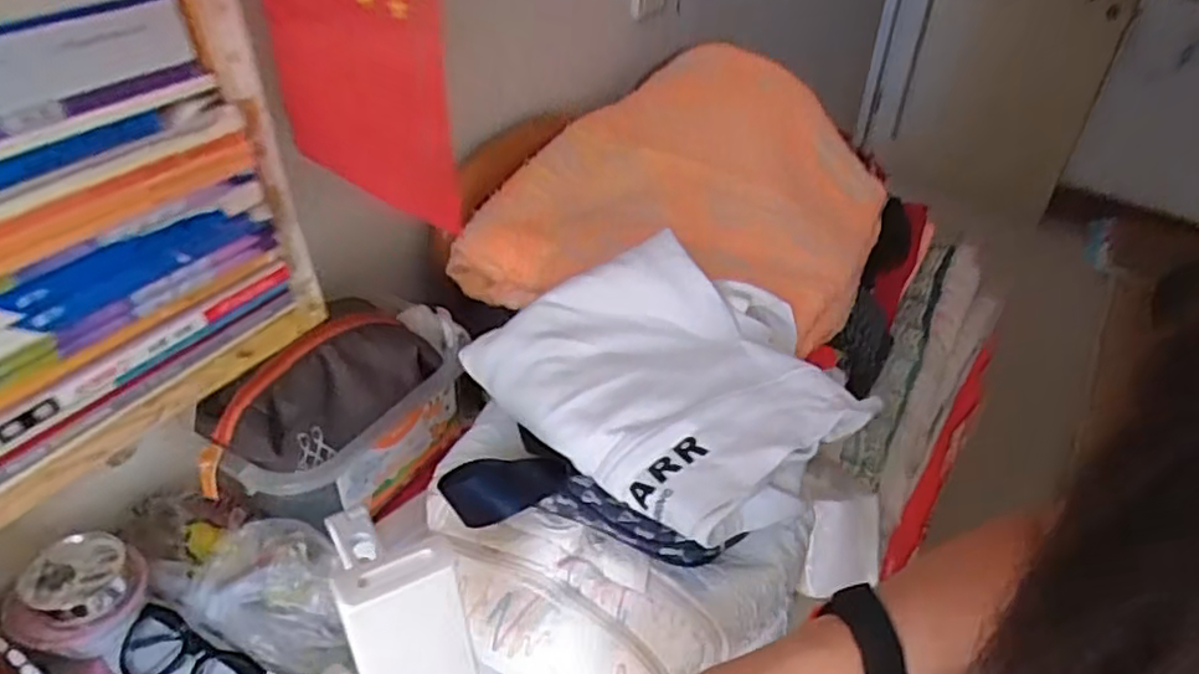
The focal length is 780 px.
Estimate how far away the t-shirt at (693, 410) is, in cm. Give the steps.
Opposite edges: (533, 300), (797, 509)
Real size ≈ 27.1 cm
Apparent size = sqrt((797 - 533)^2 + (509 - 300)^2) = 337 px
Depth = focal length * real size / apparent size = 780 * 27.1 / 337 = 62.7 cm
